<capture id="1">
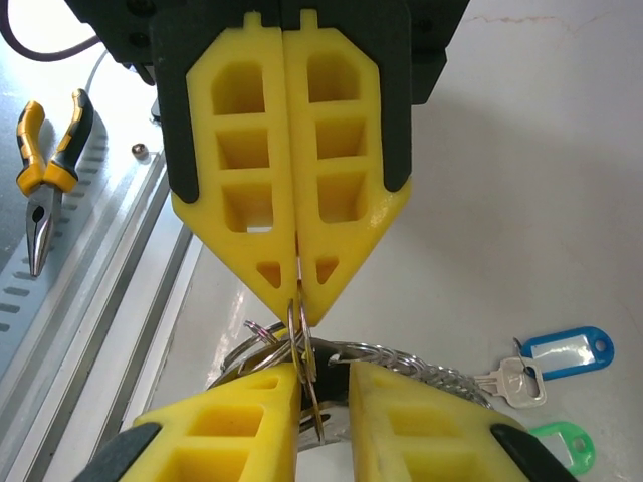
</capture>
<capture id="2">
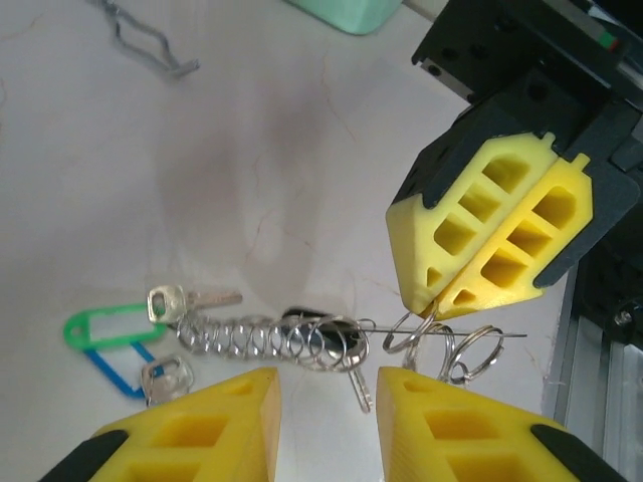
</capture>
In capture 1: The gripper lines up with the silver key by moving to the right.
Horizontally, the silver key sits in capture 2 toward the left.
